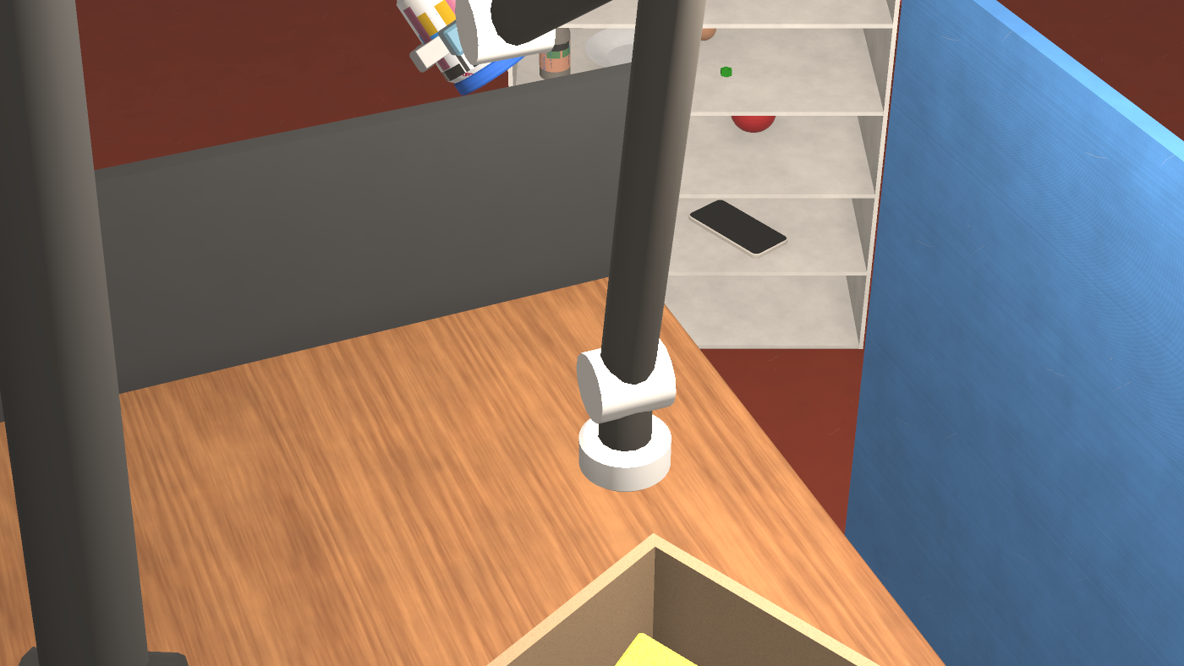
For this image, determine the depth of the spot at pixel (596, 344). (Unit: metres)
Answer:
~1.78 meters
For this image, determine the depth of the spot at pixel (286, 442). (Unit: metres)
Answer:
~1.66 meters
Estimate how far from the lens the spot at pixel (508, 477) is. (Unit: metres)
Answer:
~1.62 meters
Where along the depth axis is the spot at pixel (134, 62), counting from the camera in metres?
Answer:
~3.67 meters
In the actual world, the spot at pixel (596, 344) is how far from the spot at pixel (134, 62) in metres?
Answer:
~2.17 meters
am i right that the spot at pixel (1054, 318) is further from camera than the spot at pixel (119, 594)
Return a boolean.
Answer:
true
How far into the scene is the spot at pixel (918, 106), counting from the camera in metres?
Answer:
~1.87 meters
